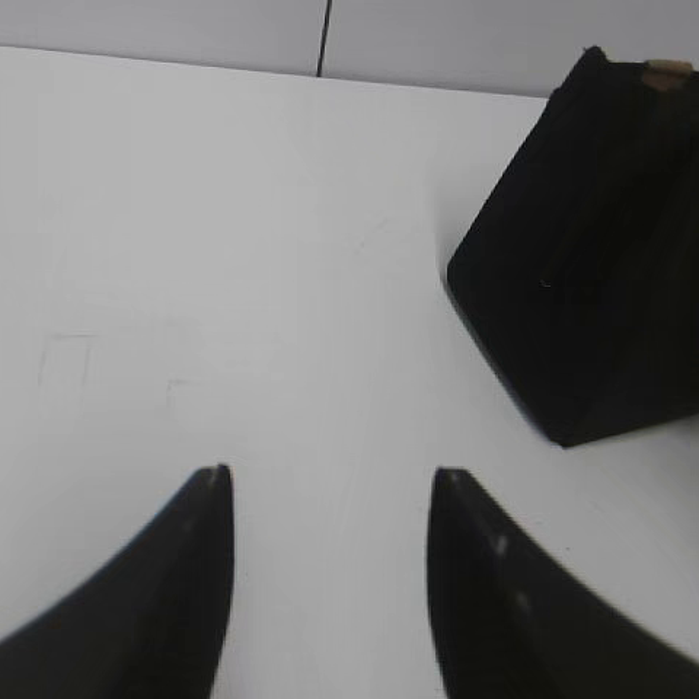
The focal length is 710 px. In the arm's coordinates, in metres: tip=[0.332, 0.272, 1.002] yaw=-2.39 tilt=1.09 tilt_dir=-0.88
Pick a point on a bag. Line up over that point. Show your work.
Bag: pixel (610, 264)
Going straight down, the gripper lands: below the image
Offset right in the image ≈ 0.154 m
Offset up in the image ≈ 0.207 m
Image right, in the arm's axes = (cos(yaw), sin(yaw)) = (cos(-2.39), sin(-2.39)) = (-0.731, -0.683)
Image up, in the arm's axes = (-sin(yaw), cos(yaw)) = (0.683, -0.731)
Move = offset right * image right + offset up * image up = 0.154 * (-0.731, -0.683) + 0.207 * (0.683, -0.731) = (0.029, -0.256) m
Target = tip + move = (0.332, 0.272) + (0.029, -0.256) = (0.361, 0.016) m
Distance to move = sqrt(0.029^2 + (-0.256)^2) = 0.258 m
Lined up to begin with (within 0.02 m)? 0.258 >= 0.02, so no
